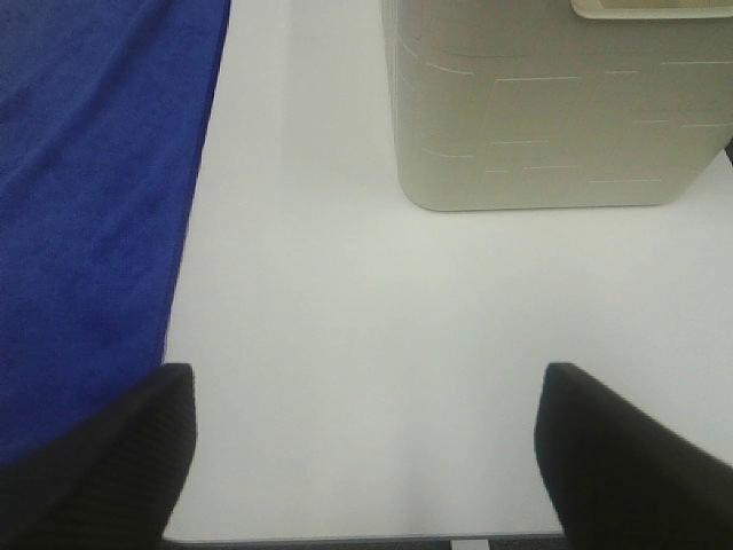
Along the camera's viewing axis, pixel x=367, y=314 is 37.2 cm out.
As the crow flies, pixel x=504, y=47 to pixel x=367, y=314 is 17.9 cm.
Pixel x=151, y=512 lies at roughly 9.8 cm from the camera.
